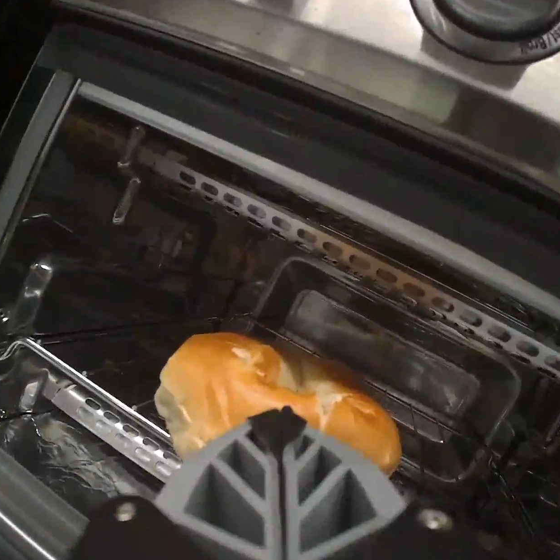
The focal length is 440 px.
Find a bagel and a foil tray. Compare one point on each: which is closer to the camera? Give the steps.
Bagel: at (243, 390), depth ≈ 13.4 cm
Foil tray: at (54, 448), depth ≈ 22.7 cm
Compare the depths: 13.4 < 22.7
Closer: bagel
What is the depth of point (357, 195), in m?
0.14
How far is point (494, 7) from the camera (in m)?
0.10
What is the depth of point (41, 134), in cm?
16.9
